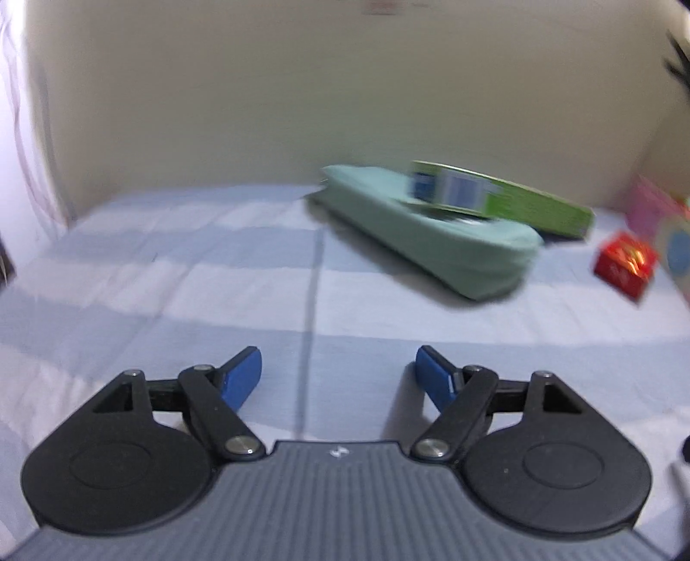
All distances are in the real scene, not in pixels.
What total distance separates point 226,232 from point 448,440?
221 millimetres

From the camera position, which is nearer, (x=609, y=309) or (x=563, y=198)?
(x=609, y=309)

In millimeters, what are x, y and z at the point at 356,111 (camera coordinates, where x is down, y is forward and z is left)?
(-166, 280, -15)

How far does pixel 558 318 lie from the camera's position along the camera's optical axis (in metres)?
0.174

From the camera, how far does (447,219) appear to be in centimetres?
18.6

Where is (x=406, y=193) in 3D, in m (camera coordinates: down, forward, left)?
(-0.064, 0.221, -0.047)

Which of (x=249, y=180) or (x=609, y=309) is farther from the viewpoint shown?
(x=249, y=180)

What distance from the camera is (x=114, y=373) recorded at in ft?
0.418

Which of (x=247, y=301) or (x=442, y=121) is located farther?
(x=442, y=121)

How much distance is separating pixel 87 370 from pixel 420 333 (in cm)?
18.5

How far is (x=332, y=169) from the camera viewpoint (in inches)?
10.40

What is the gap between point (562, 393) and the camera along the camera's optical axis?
0.075 meters

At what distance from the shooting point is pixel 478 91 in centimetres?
25.5

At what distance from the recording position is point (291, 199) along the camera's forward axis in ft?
0.939

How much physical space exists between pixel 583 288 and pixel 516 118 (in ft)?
0.629

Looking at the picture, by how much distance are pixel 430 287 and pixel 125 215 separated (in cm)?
29.6

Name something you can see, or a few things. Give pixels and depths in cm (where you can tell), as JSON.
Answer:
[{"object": "pale green fabric pouch", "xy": [436, 237], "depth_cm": 18.1}, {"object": "red box", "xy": [625, 263]}, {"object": "long green box", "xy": [509, 199], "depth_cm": 19.5}]

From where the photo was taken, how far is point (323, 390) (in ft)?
0.464
